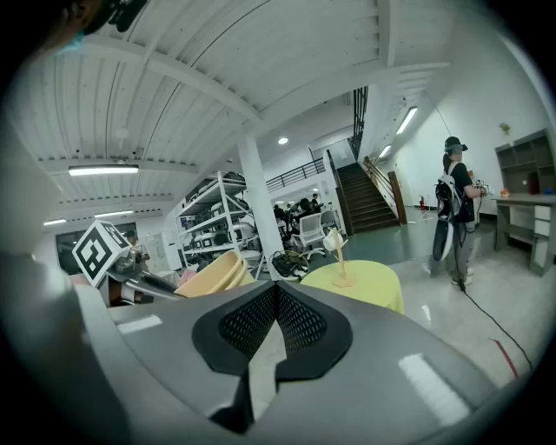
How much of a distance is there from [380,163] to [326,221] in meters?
4.413

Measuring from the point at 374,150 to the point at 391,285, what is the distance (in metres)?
5.445

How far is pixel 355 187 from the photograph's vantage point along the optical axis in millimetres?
4292

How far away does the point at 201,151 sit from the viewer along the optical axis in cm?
221.9

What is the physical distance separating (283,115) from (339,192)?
2.207 m

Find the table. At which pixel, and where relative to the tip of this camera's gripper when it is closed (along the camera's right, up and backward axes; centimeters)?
(369, 284), offset (49.3, -29.8, -47.3)

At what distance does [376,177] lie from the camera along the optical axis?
3.613 meters

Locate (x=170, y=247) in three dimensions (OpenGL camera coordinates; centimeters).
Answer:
(-450.4, -117.3, -452.3)

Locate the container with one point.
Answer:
[208,276]

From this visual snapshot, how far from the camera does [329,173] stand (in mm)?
3383

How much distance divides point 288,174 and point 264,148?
6.552 ft

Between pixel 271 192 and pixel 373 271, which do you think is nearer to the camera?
pixel 373 271

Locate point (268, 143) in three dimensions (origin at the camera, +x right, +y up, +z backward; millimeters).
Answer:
(-562, 3941, -6317)

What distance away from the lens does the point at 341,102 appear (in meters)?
4.591

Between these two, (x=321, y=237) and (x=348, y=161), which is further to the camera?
(x=348, y=161)

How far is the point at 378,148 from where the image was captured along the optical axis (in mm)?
3790

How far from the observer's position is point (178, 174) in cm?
267.4

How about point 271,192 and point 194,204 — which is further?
point 271,192

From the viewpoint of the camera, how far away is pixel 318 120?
5.293 m
